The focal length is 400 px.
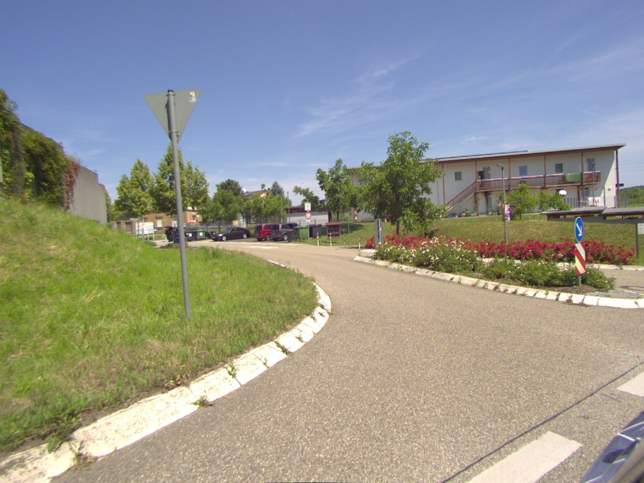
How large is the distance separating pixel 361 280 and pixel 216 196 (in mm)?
43271

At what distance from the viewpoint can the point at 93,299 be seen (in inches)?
270

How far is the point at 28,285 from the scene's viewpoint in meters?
6.72

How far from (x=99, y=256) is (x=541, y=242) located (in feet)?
60.4

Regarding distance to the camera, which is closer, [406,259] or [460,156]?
[406,259]

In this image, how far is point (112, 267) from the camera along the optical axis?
33.9 ft

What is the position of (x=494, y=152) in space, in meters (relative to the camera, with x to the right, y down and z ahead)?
(19.23, -9.58, 45.30)

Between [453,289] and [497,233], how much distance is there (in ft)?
49.2

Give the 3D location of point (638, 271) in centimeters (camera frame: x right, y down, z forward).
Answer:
(1180, 107, 1535)

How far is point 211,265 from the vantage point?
47.5 ft

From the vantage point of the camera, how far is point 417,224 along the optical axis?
25062mm

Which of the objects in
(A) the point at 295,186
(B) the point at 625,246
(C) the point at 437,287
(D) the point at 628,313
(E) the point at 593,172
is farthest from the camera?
(E) the point at 593,172

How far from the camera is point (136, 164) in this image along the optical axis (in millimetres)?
37284

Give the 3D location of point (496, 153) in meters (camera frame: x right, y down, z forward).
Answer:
(19.49, -9.46, 45.30)

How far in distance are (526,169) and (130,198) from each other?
42631 mm

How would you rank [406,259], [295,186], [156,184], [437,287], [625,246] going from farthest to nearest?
[295,186]
[156,184]
[625,246]
[406,259]
[437,287]

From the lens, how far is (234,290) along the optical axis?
314 inches

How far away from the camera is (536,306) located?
8473mm

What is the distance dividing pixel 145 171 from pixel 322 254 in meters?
23.5

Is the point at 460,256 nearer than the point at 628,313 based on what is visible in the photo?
No

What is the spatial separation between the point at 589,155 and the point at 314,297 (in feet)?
161

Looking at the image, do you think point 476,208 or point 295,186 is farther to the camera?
point 476,208

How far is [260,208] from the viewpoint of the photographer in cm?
4645
